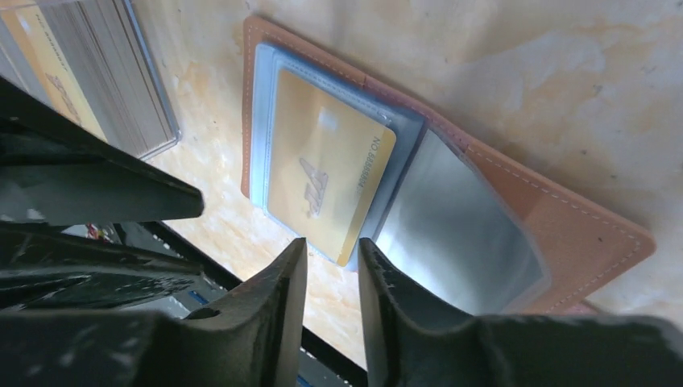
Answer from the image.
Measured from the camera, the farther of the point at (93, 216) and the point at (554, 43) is the point at (93, 216).
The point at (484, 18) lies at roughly 3.8 inches from the camera.
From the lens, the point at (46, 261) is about 3.4 inches away.
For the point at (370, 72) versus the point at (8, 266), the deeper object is the point at (370, 72).
